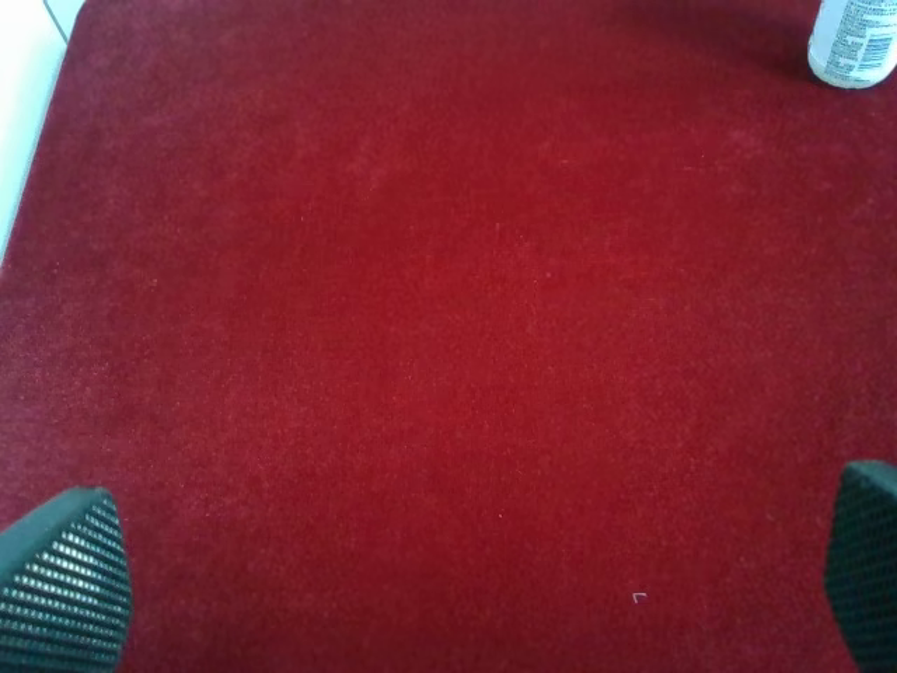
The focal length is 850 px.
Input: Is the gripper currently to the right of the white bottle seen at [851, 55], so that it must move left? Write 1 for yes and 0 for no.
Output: 0
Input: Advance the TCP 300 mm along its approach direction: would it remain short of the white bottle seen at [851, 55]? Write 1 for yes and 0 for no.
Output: 1
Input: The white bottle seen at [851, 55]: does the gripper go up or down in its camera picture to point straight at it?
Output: up
